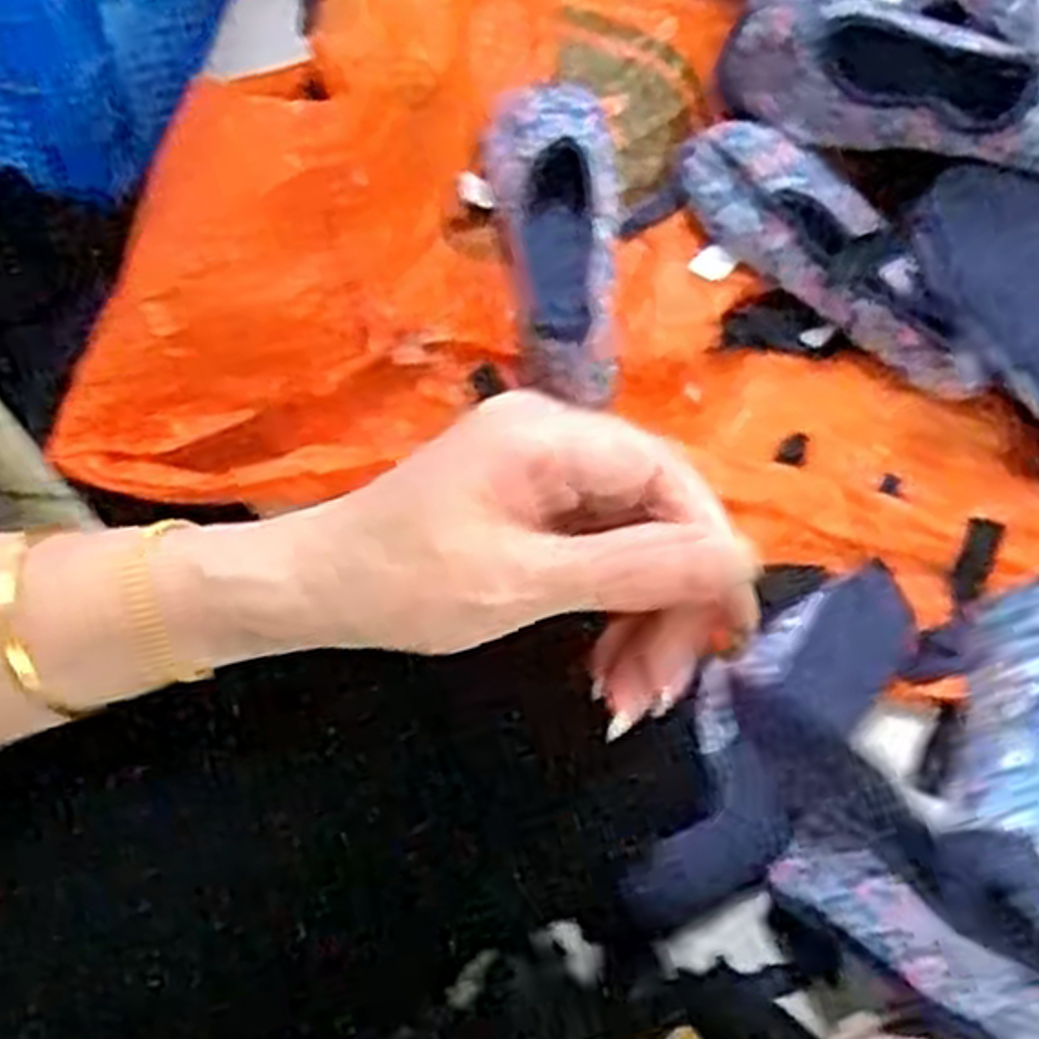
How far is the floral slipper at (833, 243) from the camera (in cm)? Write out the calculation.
Opposite edges: (681, 150), (990, 382)
Real size parallel to the image plane: about 26.8 cm
Size in the image = sqrt((990 - 681)^2 + (382 - 150)^2) = 386 px
Focal length: about 1390 px
Distance = focal length * real size / size in the image = 1390 * 26.8 / 386 = 96.5 cm
